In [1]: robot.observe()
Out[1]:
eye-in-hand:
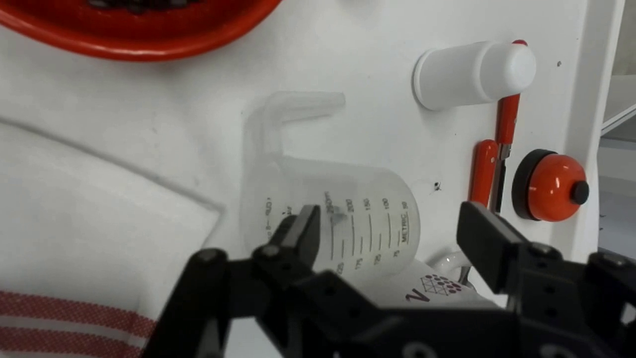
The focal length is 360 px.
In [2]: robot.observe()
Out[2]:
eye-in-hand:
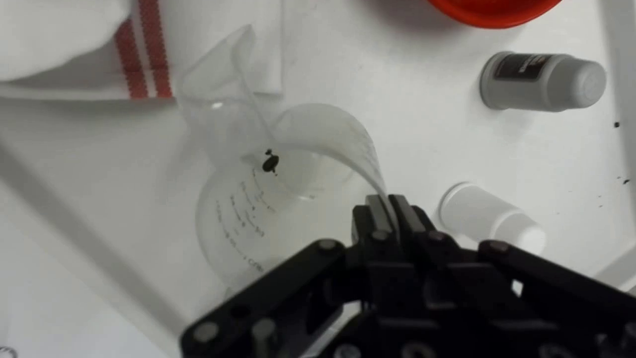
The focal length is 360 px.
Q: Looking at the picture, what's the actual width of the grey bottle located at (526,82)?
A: Close to 4.0 cm.
